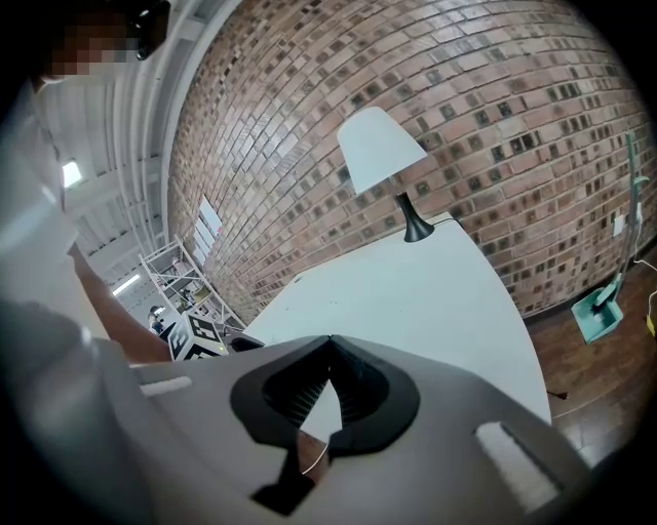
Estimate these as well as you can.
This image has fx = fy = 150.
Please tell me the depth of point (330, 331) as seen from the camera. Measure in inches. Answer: 11.8
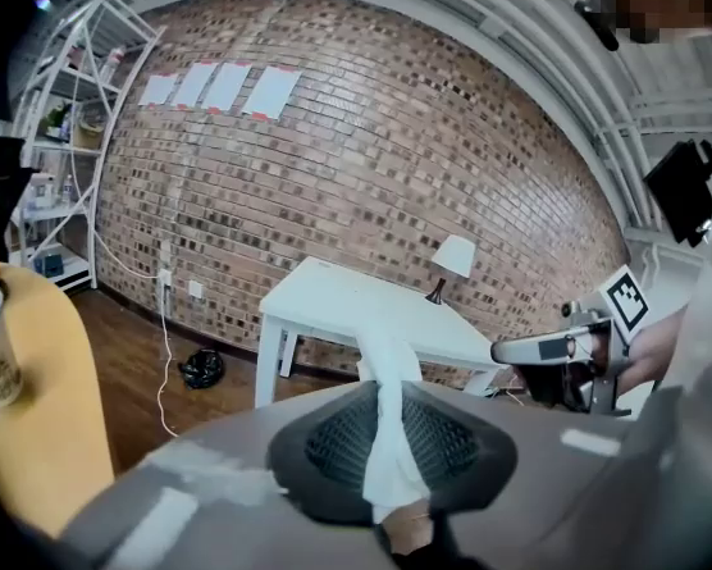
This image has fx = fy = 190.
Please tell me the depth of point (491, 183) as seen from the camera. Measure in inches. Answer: 35.5
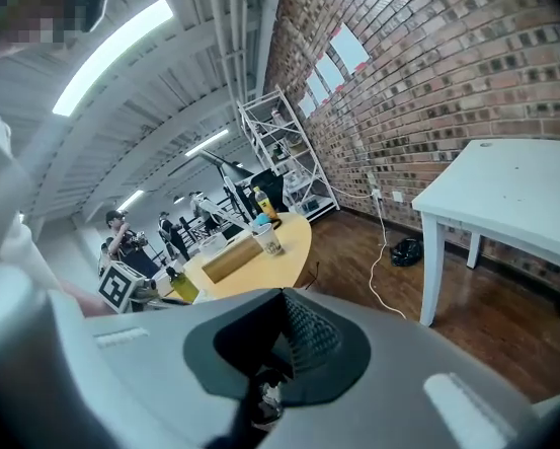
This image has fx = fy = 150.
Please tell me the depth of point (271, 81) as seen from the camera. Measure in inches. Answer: 68.2
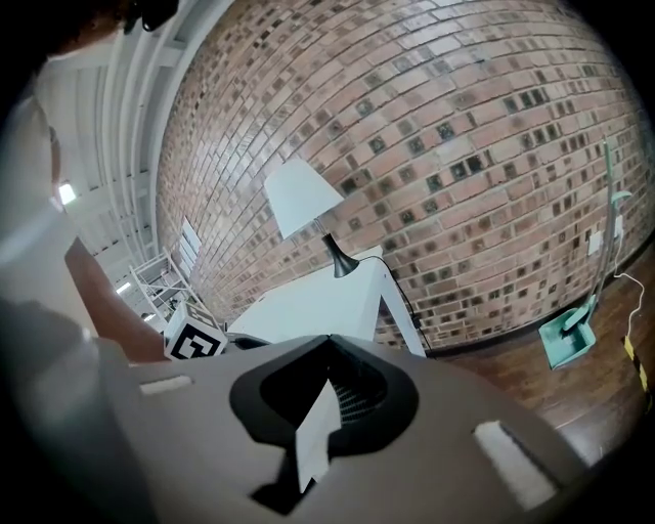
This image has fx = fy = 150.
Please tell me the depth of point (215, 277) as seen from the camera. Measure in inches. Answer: 49.6
